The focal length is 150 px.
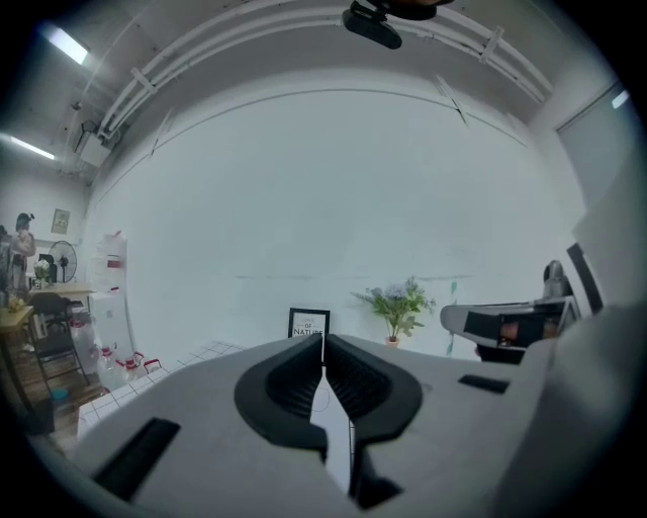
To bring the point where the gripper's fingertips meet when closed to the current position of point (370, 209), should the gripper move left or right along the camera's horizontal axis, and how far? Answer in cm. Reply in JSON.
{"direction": "right", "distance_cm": 18.4}

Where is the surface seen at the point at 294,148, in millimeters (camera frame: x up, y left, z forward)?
(538, 140, 639)

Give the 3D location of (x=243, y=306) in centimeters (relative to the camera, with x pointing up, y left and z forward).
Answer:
(-20.3, 34.6, 59.8)

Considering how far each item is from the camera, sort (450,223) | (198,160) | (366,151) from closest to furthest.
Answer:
(450,223)
(366,151)
(198,160)

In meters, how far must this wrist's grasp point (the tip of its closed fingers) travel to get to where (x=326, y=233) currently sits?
0.51

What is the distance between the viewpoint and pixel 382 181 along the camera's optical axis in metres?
0.60

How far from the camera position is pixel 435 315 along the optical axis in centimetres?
53.7

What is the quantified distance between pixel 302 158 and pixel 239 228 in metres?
0.43

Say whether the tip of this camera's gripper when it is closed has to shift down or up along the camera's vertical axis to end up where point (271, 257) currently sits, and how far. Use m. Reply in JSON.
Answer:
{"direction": "up", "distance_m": 0.059}

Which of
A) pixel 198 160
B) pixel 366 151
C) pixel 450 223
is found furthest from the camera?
pixel 198 160

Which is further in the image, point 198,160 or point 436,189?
point 198,160

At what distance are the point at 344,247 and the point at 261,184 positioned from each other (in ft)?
1.56

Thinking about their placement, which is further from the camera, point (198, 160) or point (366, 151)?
point (198, 160)

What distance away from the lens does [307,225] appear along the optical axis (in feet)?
1.99

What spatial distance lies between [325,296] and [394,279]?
28.1 centimetres

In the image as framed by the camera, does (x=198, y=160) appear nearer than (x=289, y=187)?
No

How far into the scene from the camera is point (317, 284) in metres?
0.58

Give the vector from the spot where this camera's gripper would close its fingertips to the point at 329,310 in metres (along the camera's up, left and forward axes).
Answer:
(-0.145, -0.014, 0.461)

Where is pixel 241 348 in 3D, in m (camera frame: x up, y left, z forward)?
(-0.391, 0.358, 0.562)

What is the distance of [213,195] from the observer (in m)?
0.66

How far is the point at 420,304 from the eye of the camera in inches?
17.19

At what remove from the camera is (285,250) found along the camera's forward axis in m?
0.60

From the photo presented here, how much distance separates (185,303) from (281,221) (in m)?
0.67

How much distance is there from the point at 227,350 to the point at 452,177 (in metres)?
1.31

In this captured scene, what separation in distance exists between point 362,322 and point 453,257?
48.7 cm

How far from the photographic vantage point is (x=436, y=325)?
532mm

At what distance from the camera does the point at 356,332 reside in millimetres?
556
